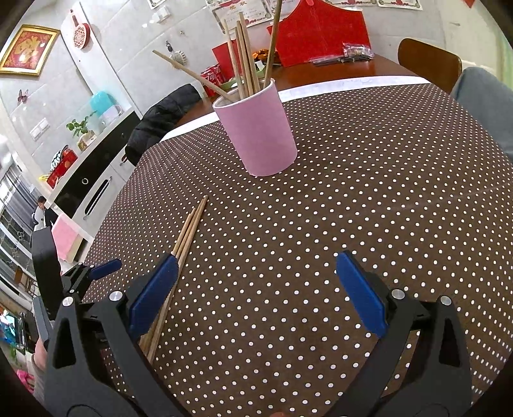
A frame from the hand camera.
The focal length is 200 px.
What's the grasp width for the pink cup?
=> 7.7 cm
